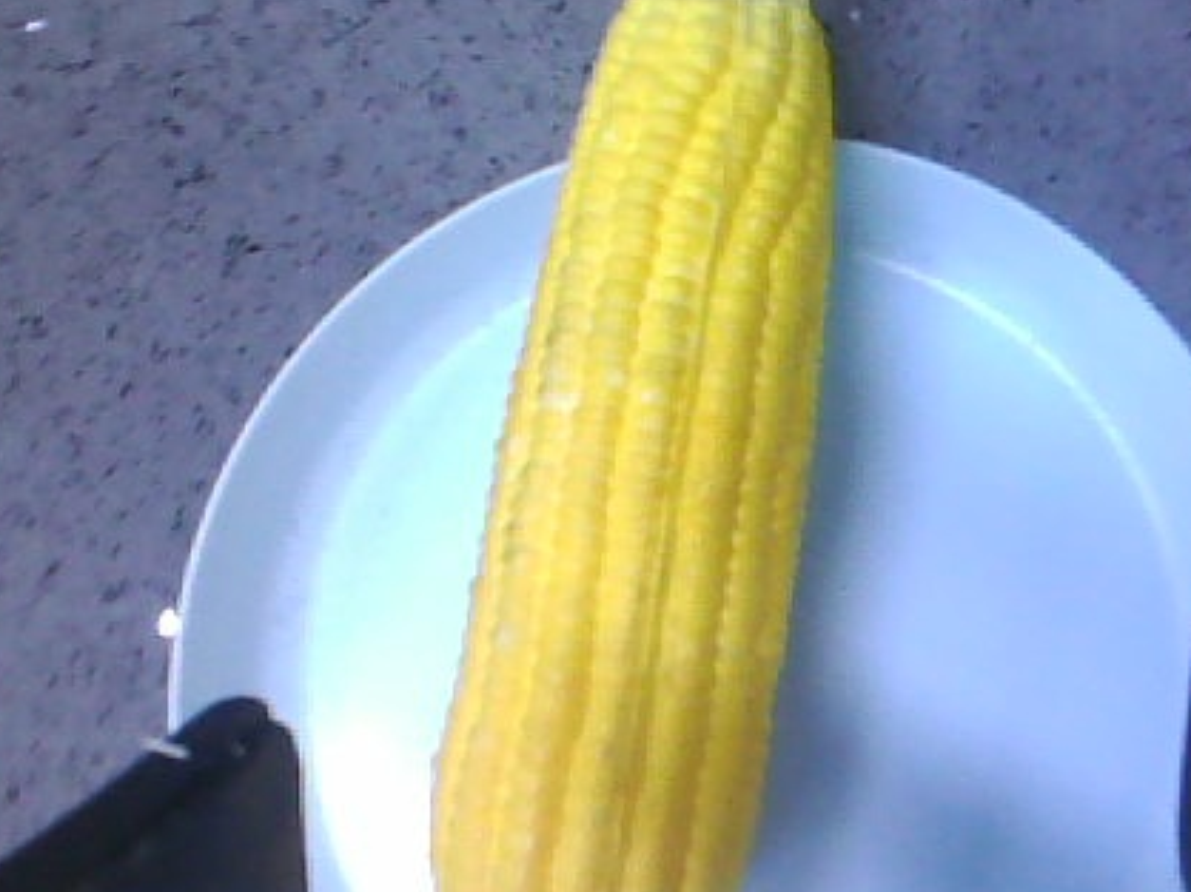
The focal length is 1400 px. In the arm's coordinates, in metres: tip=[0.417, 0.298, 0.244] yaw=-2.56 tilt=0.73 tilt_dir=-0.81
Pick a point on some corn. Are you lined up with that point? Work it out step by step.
Corn: at (628, 631)
Where the gripper would land if lowered vertically: (874, 856)
Offset right in the picture ≈ -0.029 m
Offset up in the picture ≈ 0.029 m
Picture right, in the arm's axes = (cos(yaw), sin(yaw)) = (cos(-2.56), sin(-2.56)) = (-0.836, -0.549)
Picture up, in the arm's axes = (-sin(yaw), cos(yaw)) = (0.549, -0.836)
Move = offset right * picture right + offset up * picture up = -0.029 * (-0.836, -0.549) + 0.029 * (0.549, -0.836) = (0.040, -0.008) m
Target = tip + move = (0.417, 0.298) + (0.040, -0.008) = (0.457, 0.290) m
Length of the move = sqrt(0.040^2 + (-0.008)^2) = 0.041 m
Lined up (within 0.02 m)? 0.041 >= 0.02, so no
